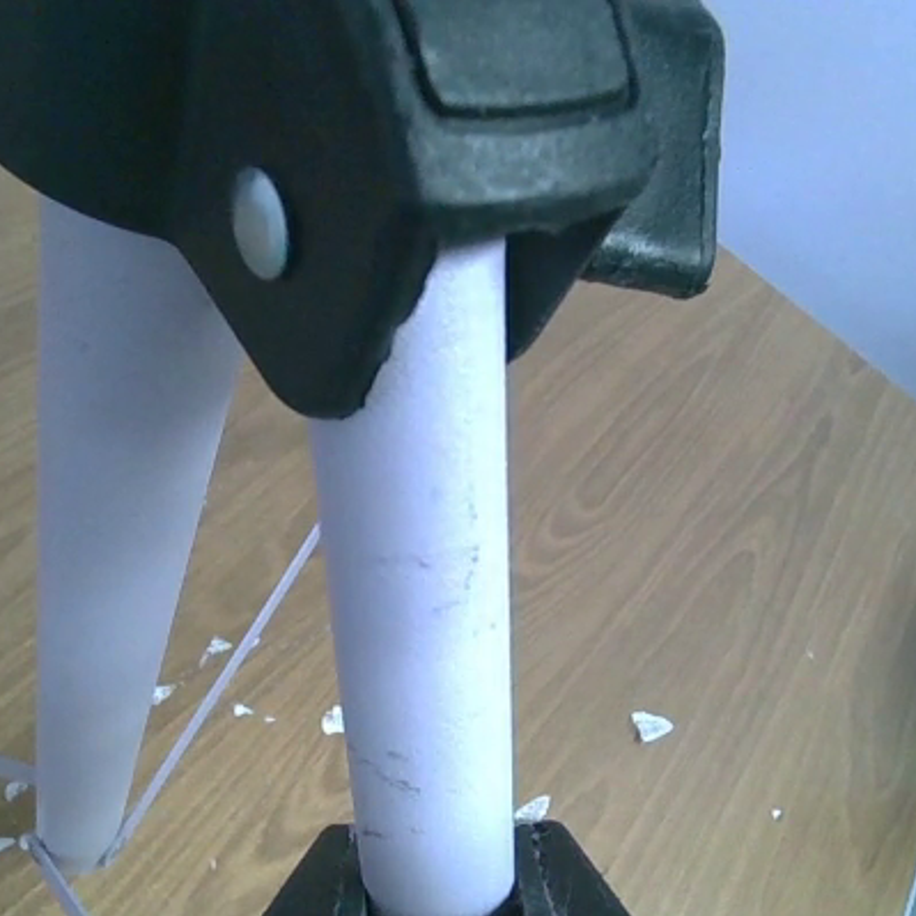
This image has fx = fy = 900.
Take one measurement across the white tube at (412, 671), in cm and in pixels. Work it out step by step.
True span ≈ 1.3 cm
Edge pixels: (338, 673), (508, 670)
Span in pixels = √((508 − 338)² + (673 − 670)²) = 170 px
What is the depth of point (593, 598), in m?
0.373
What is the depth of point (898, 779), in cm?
38.1
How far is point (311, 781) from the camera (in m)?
0.289
